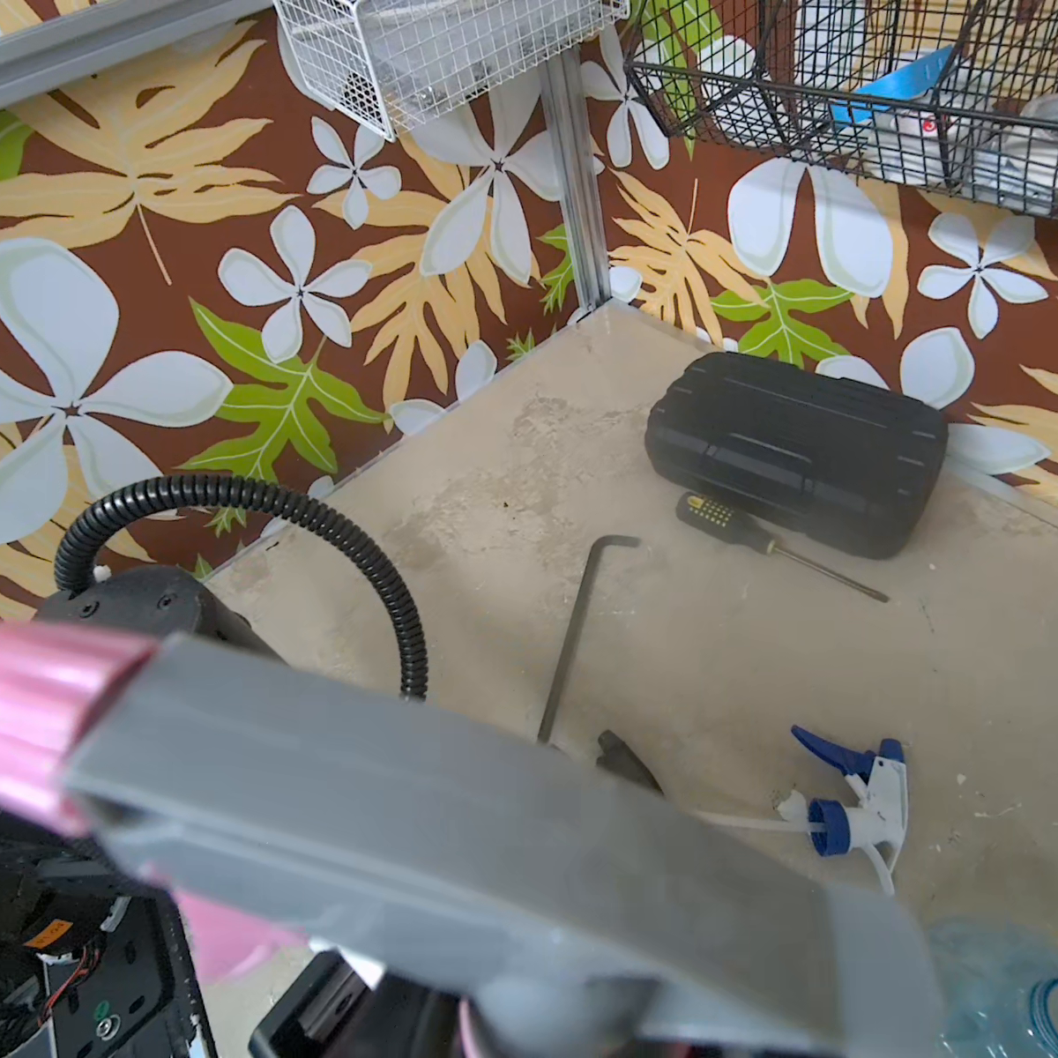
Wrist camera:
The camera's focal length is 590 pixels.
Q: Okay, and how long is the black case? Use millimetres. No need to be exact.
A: 243 mm
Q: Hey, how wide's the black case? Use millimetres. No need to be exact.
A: 140 mm
